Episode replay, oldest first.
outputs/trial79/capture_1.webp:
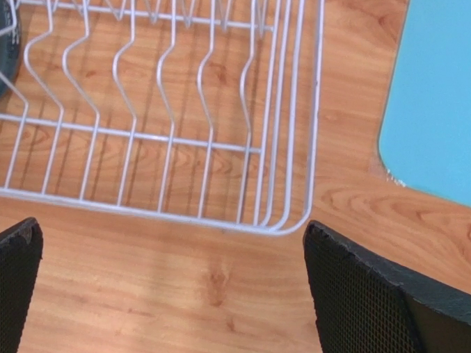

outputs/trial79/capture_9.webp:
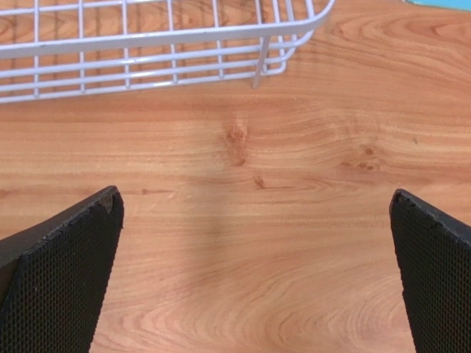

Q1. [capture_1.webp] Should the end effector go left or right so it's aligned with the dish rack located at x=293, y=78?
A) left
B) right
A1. B

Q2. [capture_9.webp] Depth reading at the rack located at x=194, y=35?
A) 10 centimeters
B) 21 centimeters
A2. B

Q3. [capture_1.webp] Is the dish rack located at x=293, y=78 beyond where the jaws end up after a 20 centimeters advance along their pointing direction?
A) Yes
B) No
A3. A

